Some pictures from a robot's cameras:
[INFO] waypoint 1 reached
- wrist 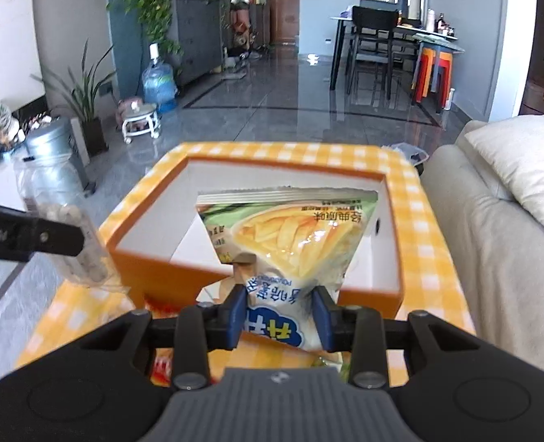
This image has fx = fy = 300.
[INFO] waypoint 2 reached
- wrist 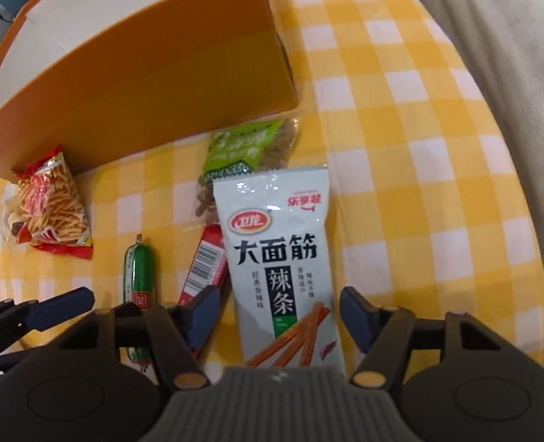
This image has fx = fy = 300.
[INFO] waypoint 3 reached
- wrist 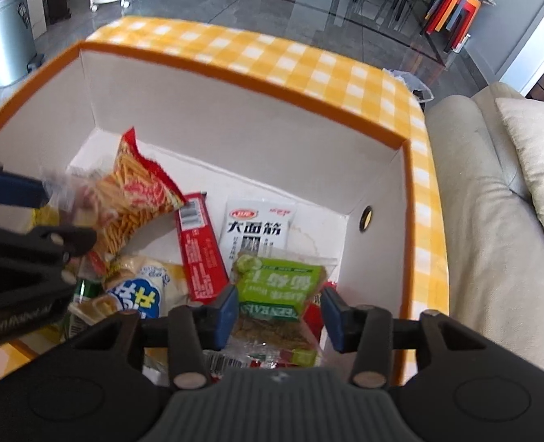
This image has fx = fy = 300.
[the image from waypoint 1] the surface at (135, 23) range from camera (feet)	7
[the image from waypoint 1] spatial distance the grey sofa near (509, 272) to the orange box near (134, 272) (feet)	2
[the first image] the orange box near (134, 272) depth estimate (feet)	1
